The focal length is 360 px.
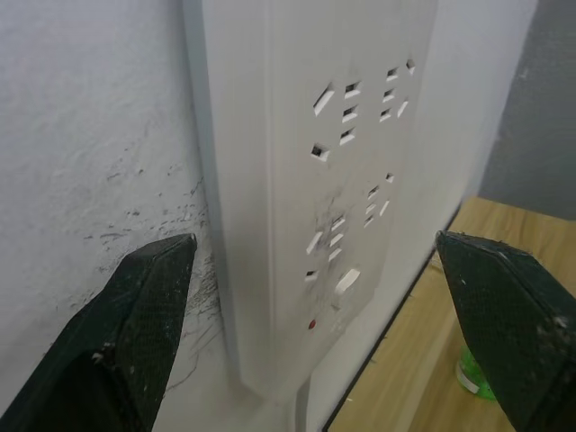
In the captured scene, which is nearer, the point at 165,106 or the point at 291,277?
the point at 165,106

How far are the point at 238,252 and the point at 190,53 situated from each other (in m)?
0.054

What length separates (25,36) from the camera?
6.3cm

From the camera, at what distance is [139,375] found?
0.213ft

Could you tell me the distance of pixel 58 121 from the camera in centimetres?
7.1

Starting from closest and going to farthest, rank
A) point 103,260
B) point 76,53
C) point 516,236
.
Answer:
point 76,53, point 103,260, point 516,236

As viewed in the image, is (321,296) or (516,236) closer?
(321,296)

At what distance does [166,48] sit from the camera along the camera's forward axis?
0.079m

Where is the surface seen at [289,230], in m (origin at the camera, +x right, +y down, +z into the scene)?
(0.000, 0.004, 0.099)

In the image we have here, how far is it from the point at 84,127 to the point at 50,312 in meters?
0.046

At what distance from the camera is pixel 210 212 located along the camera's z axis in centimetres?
10.4

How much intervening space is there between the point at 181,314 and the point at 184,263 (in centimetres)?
1.2

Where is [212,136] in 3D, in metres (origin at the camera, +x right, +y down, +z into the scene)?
(-0.019, -0.020, 0.089)

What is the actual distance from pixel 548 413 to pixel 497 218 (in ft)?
1.672

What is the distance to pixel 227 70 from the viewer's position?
3.09 inches

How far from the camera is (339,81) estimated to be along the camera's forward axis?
92 millimetres

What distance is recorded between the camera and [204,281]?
0.113 metres

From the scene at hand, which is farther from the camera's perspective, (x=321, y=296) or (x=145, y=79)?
(x=321, y=296)

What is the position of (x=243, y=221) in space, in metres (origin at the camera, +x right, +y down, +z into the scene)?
(-0.012, 0.002, 0.098)

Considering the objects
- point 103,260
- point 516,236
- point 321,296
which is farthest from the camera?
point 516,236

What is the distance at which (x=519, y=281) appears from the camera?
68mm

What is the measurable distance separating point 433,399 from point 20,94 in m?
0.340

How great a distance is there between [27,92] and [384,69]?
0.298ft
